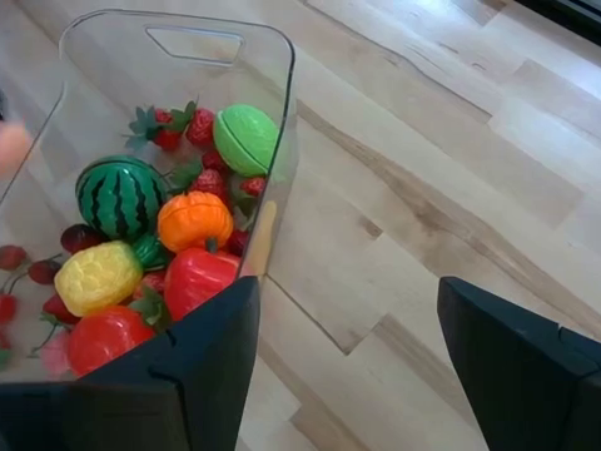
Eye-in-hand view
Q1. sideways + vertical offset from gripper axis to the lime-green fruit at [246, 130]
Answer in cm. Digits only. Positive means left and up.
A1. 6.9, 1.2

Q2. How far do I shift left or right to line up with the watermelon (cm)? Digits only. Use signs: + is left.
A2. 15.1

Q3. Are the gripper and the red pepper at [202, 269] aligned to within 4 cm? Write 1 for yes and 0 for no.
A3. 0

